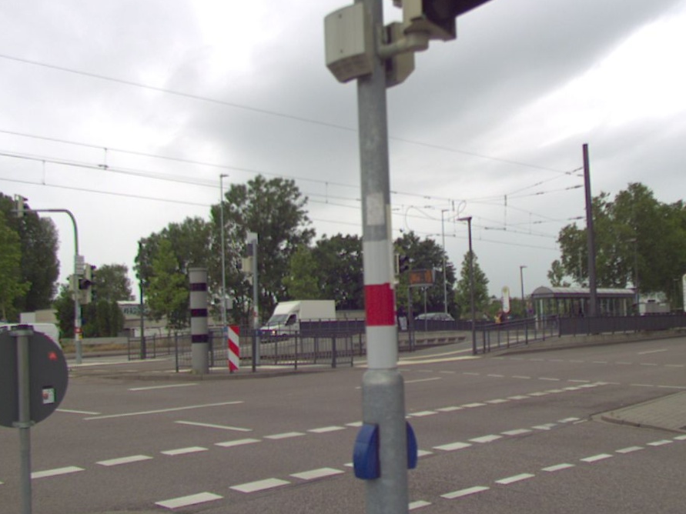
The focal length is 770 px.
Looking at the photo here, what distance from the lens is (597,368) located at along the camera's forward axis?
20.7 metres

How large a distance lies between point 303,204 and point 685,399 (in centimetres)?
6689

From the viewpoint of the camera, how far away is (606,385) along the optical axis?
52.1 feet

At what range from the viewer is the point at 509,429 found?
32.2 ft

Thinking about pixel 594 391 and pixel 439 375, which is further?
pixel 439 375

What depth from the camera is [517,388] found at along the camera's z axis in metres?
15.4

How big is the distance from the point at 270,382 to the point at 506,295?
37.5 metres

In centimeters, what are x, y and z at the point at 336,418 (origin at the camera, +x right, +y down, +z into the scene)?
(-9, 231, 1115)

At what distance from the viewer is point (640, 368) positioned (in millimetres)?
20957

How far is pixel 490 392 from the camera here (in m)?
14.9

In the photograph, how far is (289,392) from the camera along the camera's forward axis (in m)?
15.3

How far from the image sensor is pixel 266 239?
251ft

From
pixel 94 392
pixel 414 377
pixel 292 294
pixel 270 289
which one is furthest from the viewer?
pixel 270 289

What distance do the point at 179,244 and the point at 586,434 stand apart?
72445mm

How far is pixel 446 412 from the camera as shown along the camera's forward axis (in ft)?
38.5

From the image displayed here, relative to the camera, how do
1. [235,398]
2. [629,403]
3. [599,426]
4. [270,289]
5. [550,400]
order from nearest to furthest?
[599,426] < [629,403] < [550,400] < [235,398] < [270,289]

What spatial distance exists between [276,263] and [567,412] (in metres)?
66.6

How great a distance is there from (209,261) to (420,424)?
6924cm

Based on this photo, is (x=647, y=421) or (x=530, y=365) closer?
(x=647, y=421)

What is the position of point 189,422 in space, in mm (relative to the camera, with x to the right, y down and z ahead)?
(-2206, 2325, 11086)

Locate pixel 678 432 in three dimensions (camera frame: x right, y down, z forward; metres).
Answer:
(4.32, 2.19, 9.66)

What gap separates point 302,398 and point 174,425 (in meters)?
3.94

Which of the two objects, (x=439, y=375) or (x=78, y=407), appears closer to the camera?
(x=78, y=407)
